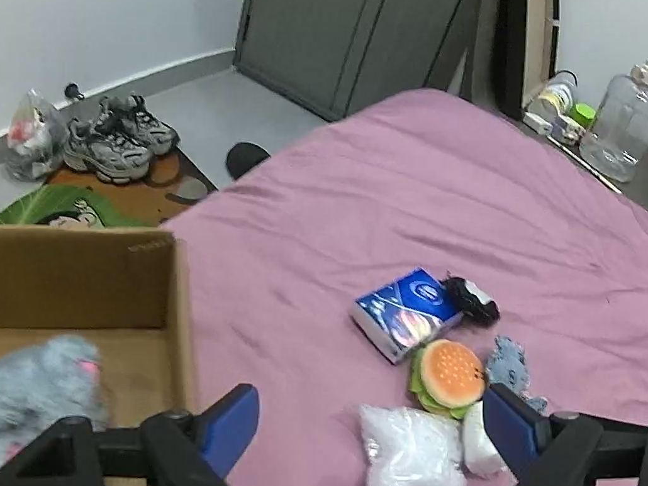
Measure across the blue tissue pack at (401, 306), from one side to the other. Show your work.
True size ≈ 5.3 cm
Opposite edges: (387, 284), (424, 343)
Size in pixels = √((424 − 387)² + (343 − 284)²) = 70 px
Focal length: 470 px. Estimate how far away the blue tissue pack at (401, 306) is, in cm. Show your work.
Depth = focal length × true size ÷ size in pixels = 470 × 5.3 ÷ 70 = 35.6 cm
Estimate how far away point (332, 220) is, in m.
0.412
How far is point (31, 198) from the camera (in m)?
0.873
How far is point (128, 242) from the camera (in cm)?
22.1
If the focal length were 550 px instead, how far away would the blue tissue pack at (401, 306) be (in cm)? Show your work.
Depth = focal length × true size ÷ size in pixels = 550 × 5.3 ÷ 70 = 41.6 cm
